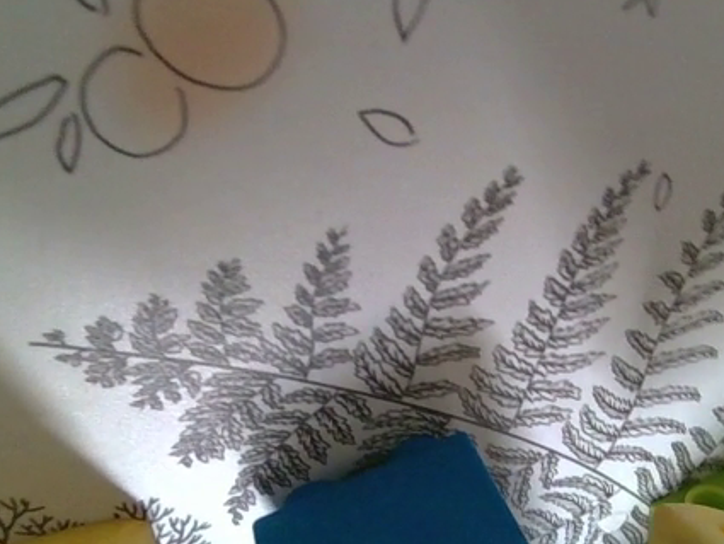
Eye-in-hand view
Q: What distance separates the spot at pixel 433,439 from the camera? A rough figure will do.
A: 4 inches
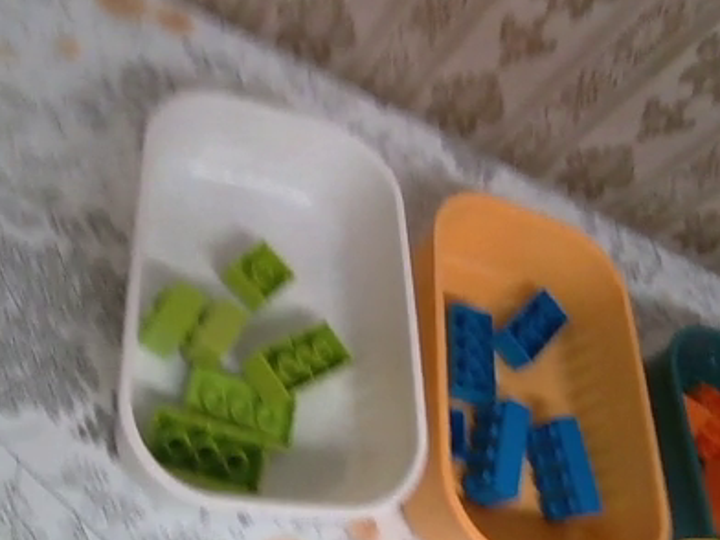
Q: What distance separates the spot at pixel 101,43 from the camera? A rough figure will do.
A: 19 inches
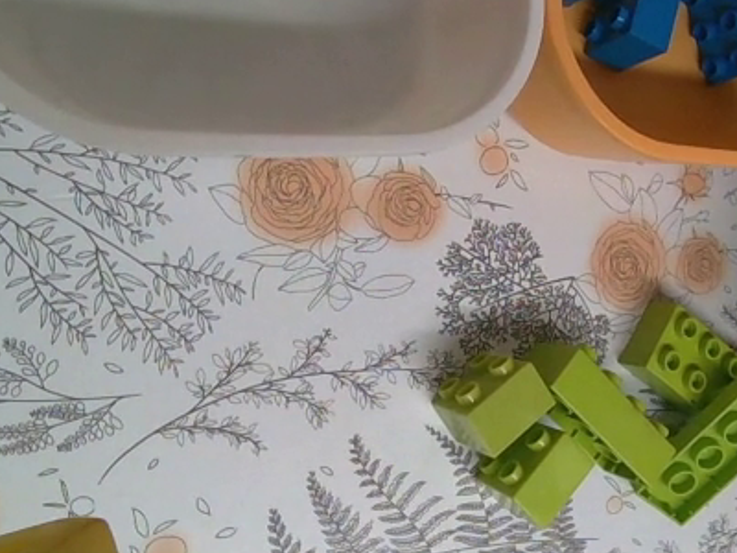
Q: What distance separates the spot at pixel 177,61 from the camera? A rough figure will do.
A: 10 inches
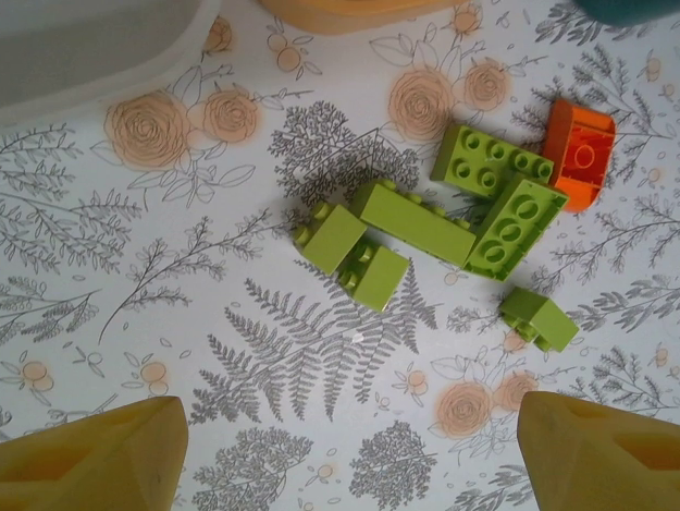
Q: What distance separates the spot at pixel 205,219 from the camera? A rough figure will do.
A: 9 inches
